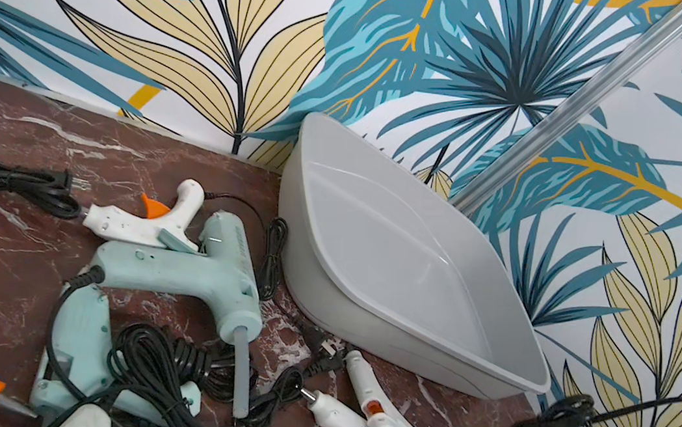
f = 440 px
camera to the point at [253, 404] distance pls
Approx. 35.8 centimetres.
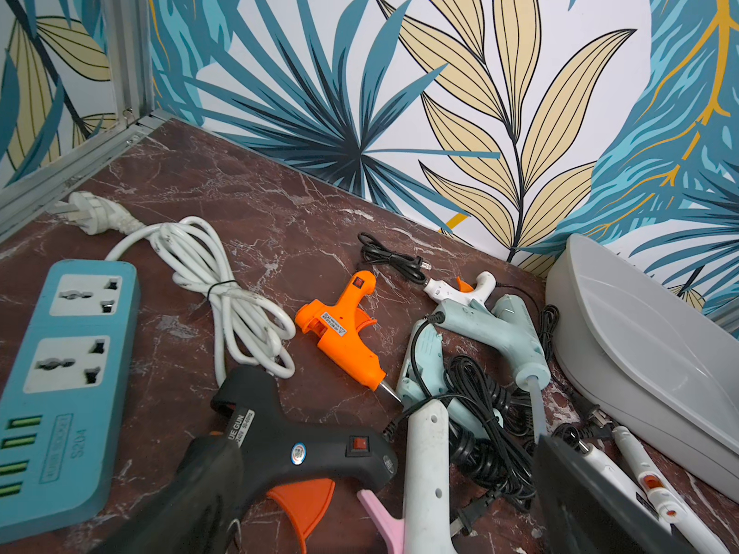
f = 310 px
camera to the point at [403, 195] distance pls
Approx. 54.2 centimetres.
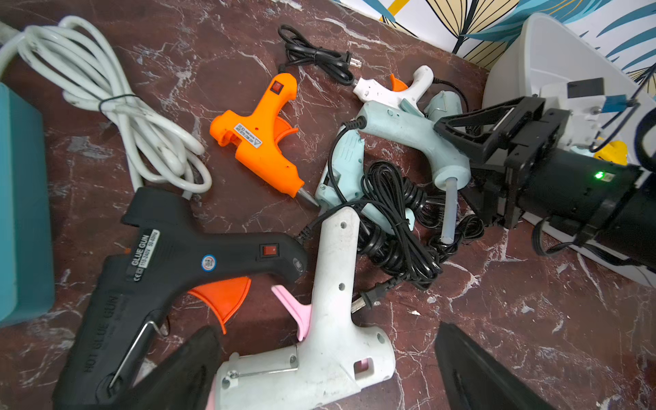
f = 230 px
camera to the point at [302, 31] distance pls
Approx. 31.4 centimetres.
